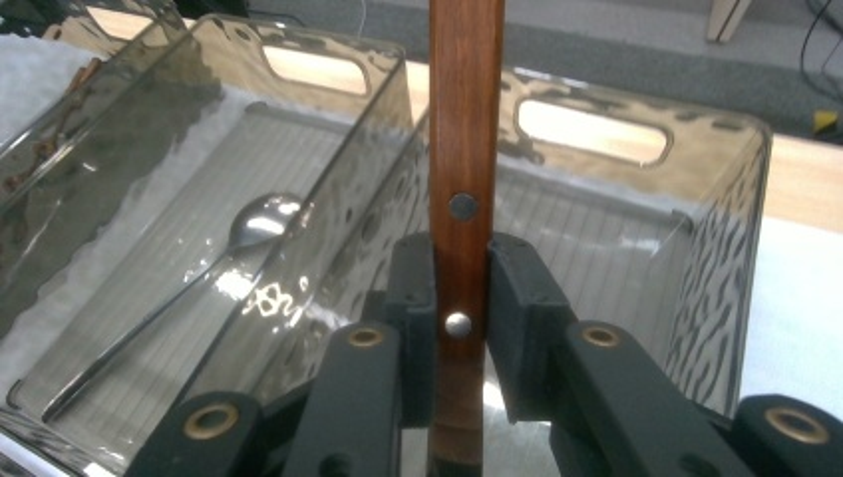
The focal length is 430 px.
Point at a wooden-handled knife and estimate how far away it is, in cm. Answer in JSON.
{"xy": [462, 150], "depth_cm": 8.1}
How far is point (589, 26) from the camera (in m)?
1.503
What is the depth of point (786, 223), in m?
0.257
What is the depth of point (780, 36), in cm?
139.4
